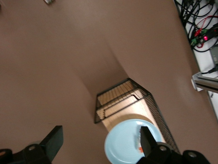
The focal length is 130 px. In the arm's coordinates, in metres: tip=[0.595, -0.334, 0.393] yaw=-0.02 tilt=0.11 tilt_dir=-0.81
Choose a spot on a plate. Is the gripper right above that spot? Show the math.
Plate: at (124, 145)
Going straight down, the gripper lands at: (100, 82)
Error right in the picture ≈ 0.073 m
Error up in the picture ≈ -0.188 m
Picture right, in the arm's axes = (cos(yaw), sin(yaw)) = (cos(-0.02), sin(-0.02)) = (1.000, -0.020)
Picture up, in the arm's axes = (-sin(yaw), cos(yaw)) = (0.020, 1.000)
Move = error right * picture right + error up * picture up = 0.073 * (1.000, -0.020) + (-0.188) * (0.020, 1.000) = (0.069, -0.189) m
New position = tip + move = (0.595, -0.334) + (0.069, -0.189) = (0.664, -0.523) m
Length of the move = sqrt(0.069^2 + (-0.189)^2) = 0.201 m
Lined up (within 0.02 m)? 0.201 >= 0.02, so no
